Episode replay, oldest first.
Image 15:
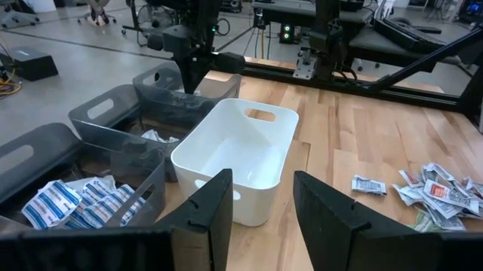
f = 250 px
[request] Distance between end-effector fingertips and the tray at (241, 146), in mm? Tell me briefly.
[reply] Approximately 341 millimetres.
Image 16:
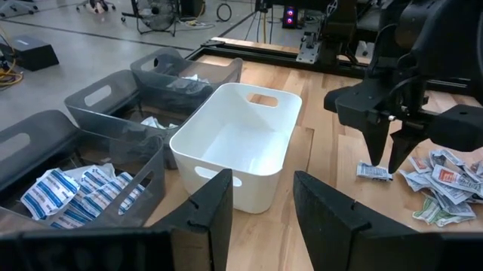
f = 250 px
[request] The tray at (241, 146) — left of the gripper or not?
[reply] yes
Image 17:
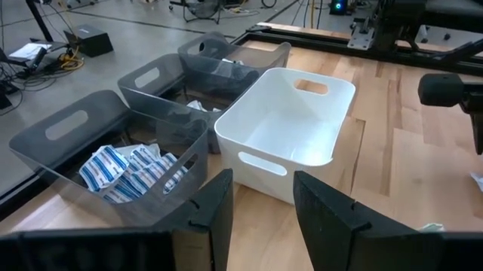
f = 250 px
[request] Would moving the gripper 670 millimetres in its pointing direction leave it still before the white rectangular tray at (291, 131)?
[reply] no
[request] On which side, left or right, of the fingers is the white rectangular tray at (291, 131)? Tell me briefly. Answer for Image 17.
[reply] right
